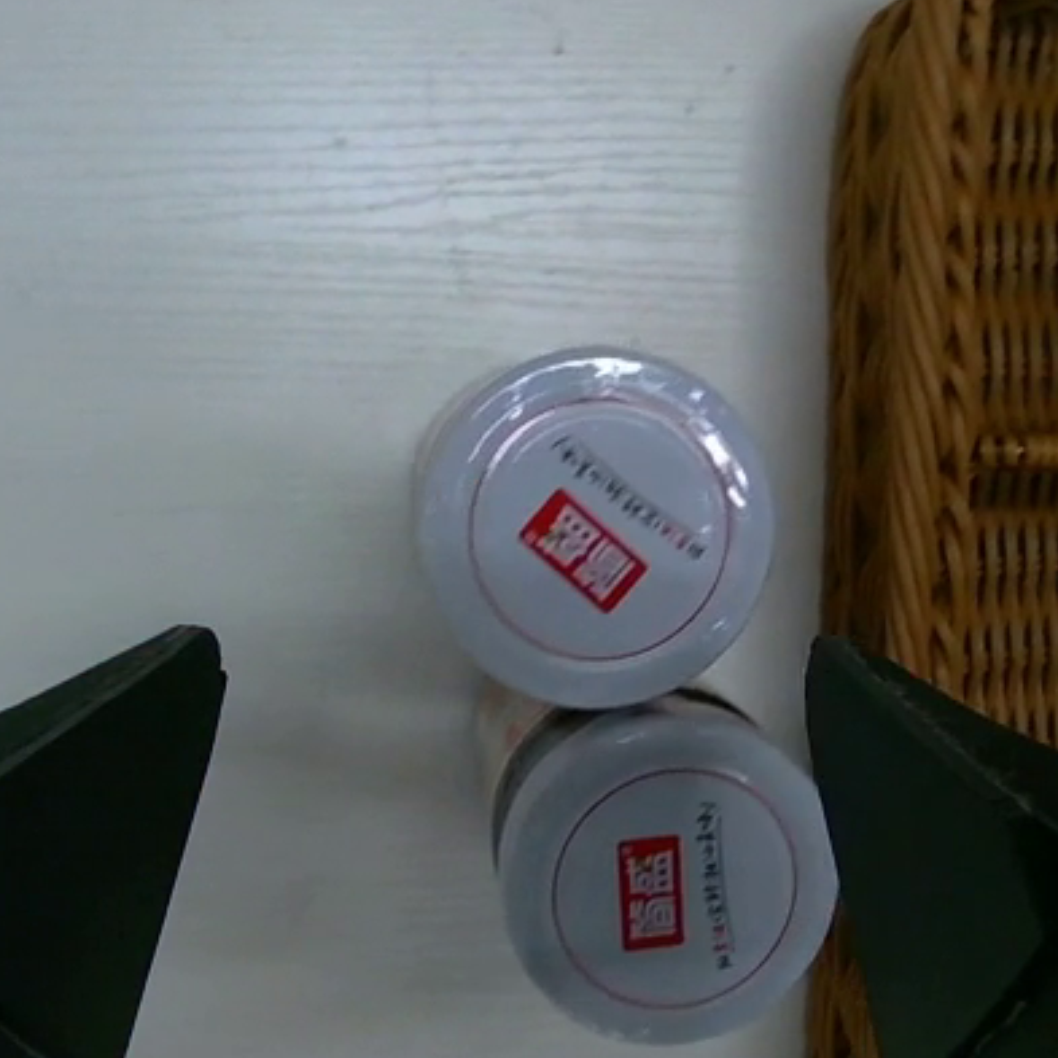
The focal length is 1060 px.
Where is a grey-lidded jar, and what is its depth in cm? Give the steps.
Location: (663, 862)
Endpoints: (643, 702), (688, 1041)
Size in pixels = sqrt((688 - 643)**2 + (1041 - 702)**2) = 342 px
True size ~ 6.1 cm
Distance = focal length * true size / size in pixels = 1060 * 6.1 / 342 = 18.9 cm
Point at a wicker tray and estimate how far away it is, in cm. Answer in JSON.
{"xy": [1053, 499], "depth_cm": 28.1}
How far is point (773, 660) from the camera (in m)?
0.283
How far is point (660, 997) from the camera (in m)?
0.186
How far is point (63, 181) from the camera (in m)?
0.248
